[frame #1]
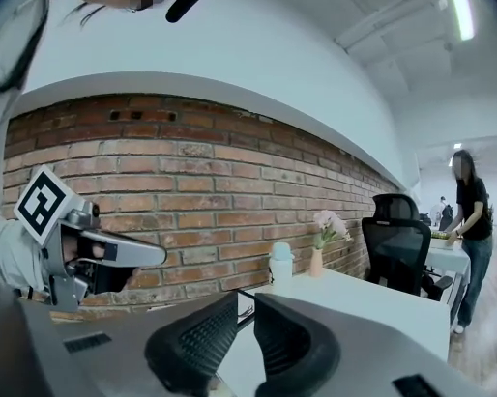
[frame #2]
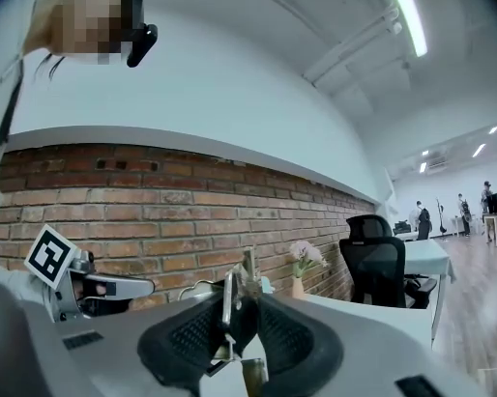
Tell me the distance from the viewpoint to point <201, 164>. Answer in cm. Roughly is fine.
58 centimeters.
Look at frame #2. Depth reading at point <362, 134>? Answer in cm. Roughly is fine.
231 centimeters.
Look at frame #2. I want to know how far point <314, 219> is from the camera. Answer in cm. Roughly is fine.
90 centimeters.
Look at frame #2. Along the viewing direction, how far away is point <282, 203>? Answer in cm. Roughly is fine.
77 centimeters.
